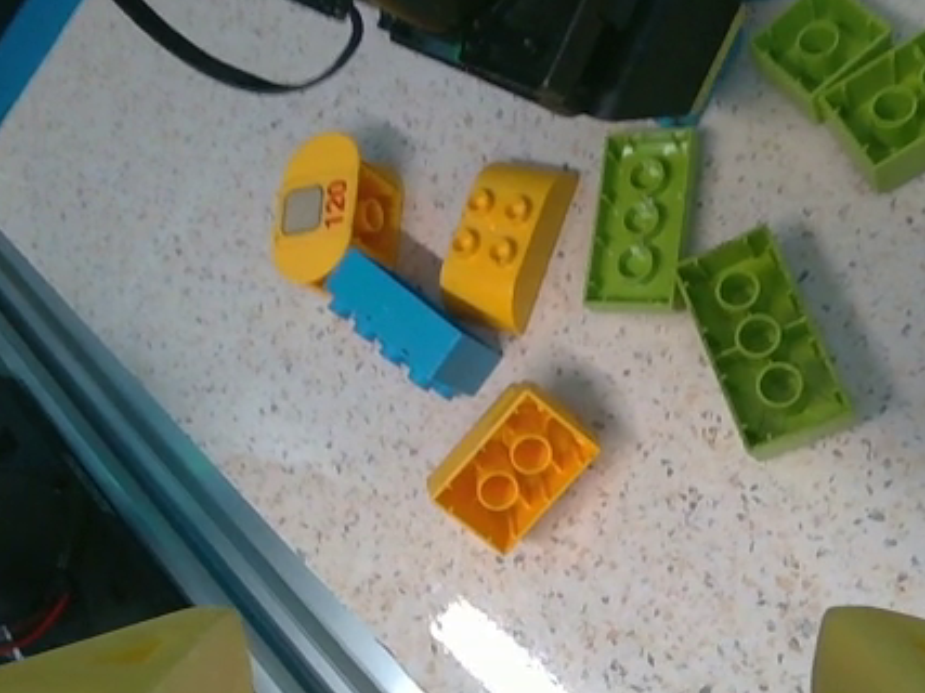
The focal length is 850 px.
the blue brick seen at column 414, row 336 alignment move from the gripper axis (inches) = left 1.5, down 2.3
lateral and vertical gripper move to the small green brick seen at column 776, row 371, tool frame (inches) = right 2.9, down 1.8
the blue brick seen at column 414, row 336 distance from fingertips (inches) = 8.1
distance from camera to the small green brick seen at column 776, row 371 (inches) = 9.7
